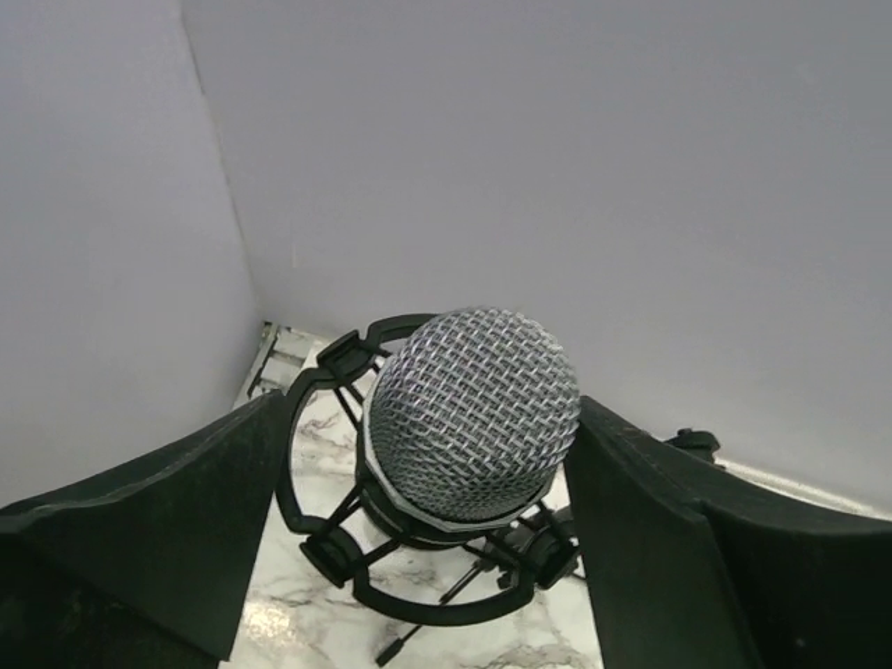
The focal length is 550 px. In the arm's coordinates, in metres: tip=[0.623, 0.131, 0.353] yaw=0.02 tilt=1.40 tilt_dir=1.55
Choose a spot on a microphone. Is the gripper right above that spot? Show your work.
Microphone: at (474, 411)
Spot straight below the gripper: (426, 409)
Gap right in the image ≈ 0.004 m
Gap up in the image ≈ -0.017 m
Image right, in the arm's axes = (cos(yaw), sin(yaw)) = (cos(0.02), sin(0.02)) = (1.000, 0.020)
Image up, in the arm's axes = (-sin(yaw), cos(yaw)) = (-0.020, 1.000)
Move = gap right · image right + gap up · image up = 0.004 · (1.000, 0.020) + (-0.017) · (-0.020, 1.000) = (0.004, -0.017) m
Target = tip + move = (0.623, 0.131) + (0.004, -0.017) = (0.627, 0.114) m
Distance to move = √(0.004² + (-0.017)²) = 0.017 m
Lined up (within 0.02 m)? 0.017 < 0.02, so yes
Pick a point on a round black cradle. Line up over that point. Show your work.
Round black cradle: at (335, 356)
Spot straight below the gripper: (426, 409)
Gap right in the image ≈ -0.026 m
Gap up in the image ≈ 0.027 m
Image right, in the arm's axes = (cos(yaw), sin(yaw)) = (cos(0.02), sin(0.02)) = (1.000, 0.020)
Image up, in the arm's axes = (-sin(yaw), cos(yaw)) = (-0.020, 1.000)
Move = gap right · image right + gap up · image up = -0.026 · (1.000, 0.020) + 0.027 · (-0.020, 1.000) = (-0.027, 0.026) m
Target = tip + move = (0.623, 0.131) + (-0.027, 0.026) = (0.596, 0.157) m
Distance to move = √((-0.027)² + 0.026²) = 0.037 m
Lined up before moving (within 0.02 m)? 0.037 ≥ 0.02, so no
